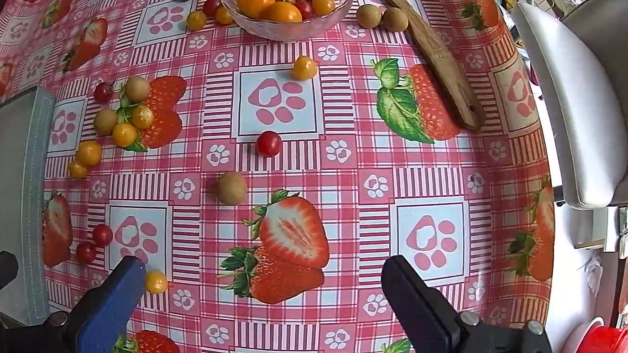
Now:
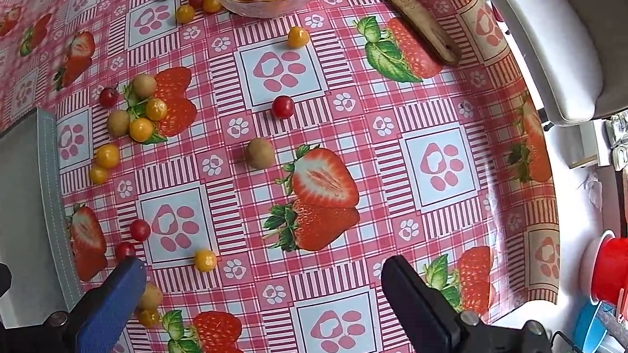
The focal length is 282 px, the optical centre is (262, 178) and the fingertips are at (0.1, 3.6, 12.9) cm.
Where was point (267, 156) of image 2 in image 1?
[236, 194]
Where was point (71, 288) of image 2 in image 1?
[33, 270]
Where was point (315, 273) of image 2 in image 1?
[263, 325]
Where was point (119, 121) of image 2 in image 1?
[105, 121]
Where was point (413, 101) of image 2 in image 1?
[418, 163]
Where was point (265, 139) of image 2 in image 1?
[242, 174]
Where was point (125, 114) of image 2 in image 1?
[114, 114]
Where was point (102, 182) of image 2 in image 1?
[80, 176]
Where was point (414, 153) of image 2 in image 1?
[404, 223]
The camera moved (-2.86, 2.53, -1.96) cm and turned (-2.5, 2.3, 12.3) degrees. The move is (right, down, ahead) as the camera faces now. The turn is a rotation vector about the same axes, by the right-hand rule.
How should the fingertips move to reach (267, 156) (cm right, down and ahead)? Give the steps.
In image 1: (236, 194)
Lens distortion: small
Without the rotation = (236, 194) rotated by (2.5, -2.3, -12.3) degrees = (227, 188)
Shift in x = 227 - 267 = -40 px
Pixels from centre = 227 - 262 = -35 px
Depth = (focal length · move right - pixels from centre · move ahead) / shift = (282 · (-2.86) - (-35) · (-1.96)) / (-40) = (-806.52 - 68.6) / (-40) = -875.12 / (-40) = 21.9 cm
Right of the camera = (x - centre x) · depth / focal length = (267 - 262) · 21.9 / 282 = 0.4 cm
Down from the camera = (y - centre y) · depth / focal length = (156 - 178) · 21.9 / 282 = -1.7 cm
Offset = (right, down, depth) - fingertips = (0.4, -1.7, 21.9) - (0.1, 3.6, 12.9) = (0.3, -5.3, 9.0) cm
Between the fingers? no
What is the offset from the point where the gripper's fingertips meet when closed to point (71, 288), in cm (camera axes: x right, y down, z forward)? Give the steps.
In image 1: (33, 270)
Lens distortion: too large to triangulate
Depth by eye ≈ 23.9 cm
Right of the camera ≈ -20.9 cm
Down from the camera ≈ 12.1 cm
Offset = (right, down, depth) - fingertips = (-20.9, 12.1, 23.9) - (0.1, 3.6, 12.9) = (-21.0, 8.5, 11.0) cm
Between the fingers? no
